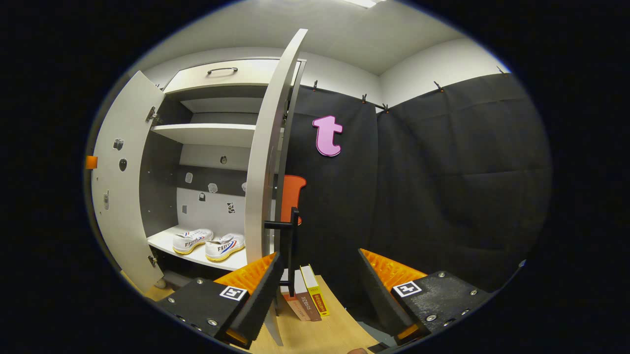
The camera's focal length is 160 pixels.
**Guess how far the surface at (x=228, y=185) is from the lens. Reply in plain English.**
Approximately 622 mm.

**dist the surface at (x=430, y=118) to the surface at (x=228, y=185)? Reply in plain English.**
The distance is about 1170 mm.

**Length of the straight line joining the surface at (x=253, y=142) and the surface at (x=429, y=85)? Reply in plain English.**
Around 1859 mm.

**What's the spatial distance between the surface at (x=384, y=139) and the surface at (x=347, y=244)? Reply in plain English.**
~846 mm

**For the surface at (x=253, y=142) and the surface at (x=347, y=244), which is farther from the camera? Reply in plain English.**
Looks like the surface at (x=347, y=244).

**Could you check which is nearer to the camera, the surface at (x=430, y=118) or the surface at (x=429, y=85)? Reply in plain English.**
The closer one is the surface at (x=430, y=118).

**quick q: the surface at (x=384, y=139) under 400 mm from the cam? Write 1 for yes and 0 for no.**
0

